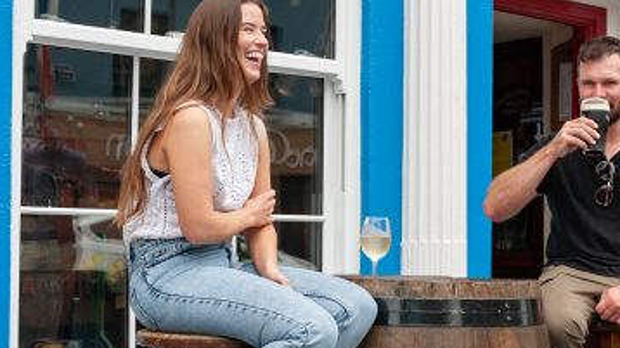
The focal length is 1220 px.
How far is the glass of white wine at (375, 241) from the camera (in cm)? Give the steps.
Edges: (377, 216), (374, 274)
Actual span ≈ 17.2 cm
Span in the image = sqrt((377 - 374)^2 + (274 - 216)^2) = 58 px
Depth = focal length * actual span / span in the image = 1220 * 17.2 / 58 = 361.8 cm
